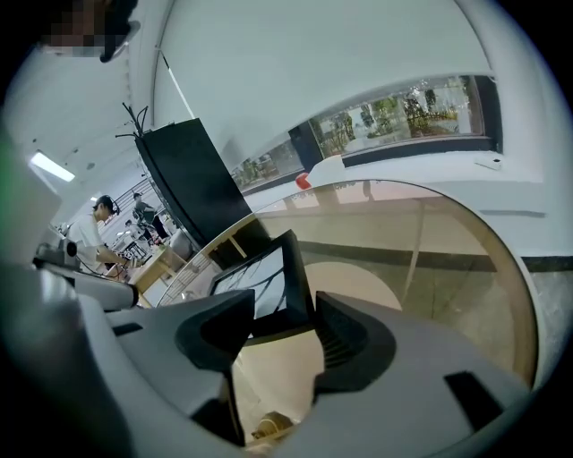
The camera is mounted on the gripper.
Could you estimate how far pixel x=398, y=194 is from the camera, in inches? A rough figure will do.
about 9 in

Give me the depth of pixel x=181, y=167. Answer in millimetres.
about 580 mm

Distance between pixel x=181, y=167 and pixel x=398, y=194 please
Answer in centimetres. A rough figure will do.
about 89 cm

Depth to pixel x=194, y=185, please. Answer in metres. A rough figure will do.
about 0.64 m

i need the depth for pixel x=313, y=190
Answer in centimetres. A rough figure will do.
about 39 cm

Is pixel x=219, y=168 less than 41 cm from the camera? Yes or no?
no

